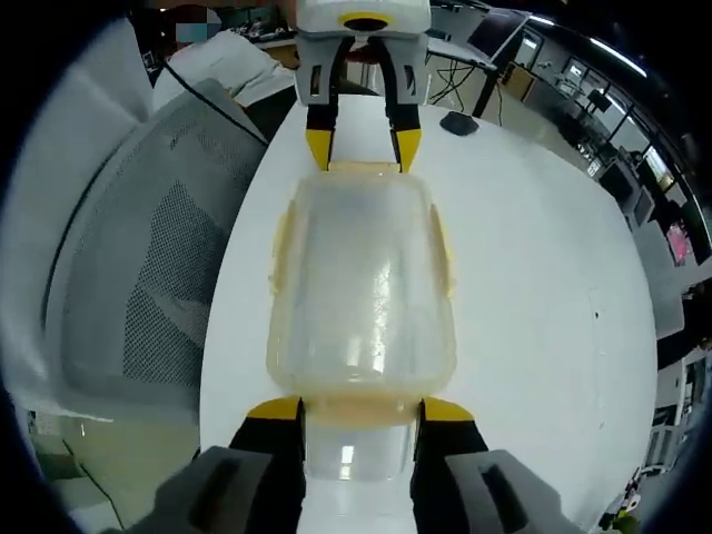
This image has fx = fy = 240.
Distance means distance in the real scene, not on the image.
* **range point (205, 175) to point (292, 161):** 0.131 m.
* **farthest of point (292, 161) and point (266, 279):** Point (292, 161).
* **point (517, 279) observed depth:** 0.259 m.
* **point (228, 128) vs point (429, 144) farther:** Point (429, 144).
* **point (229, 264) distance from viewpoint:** 0.244 m.
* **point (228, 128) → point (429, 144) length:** 0.332 m.
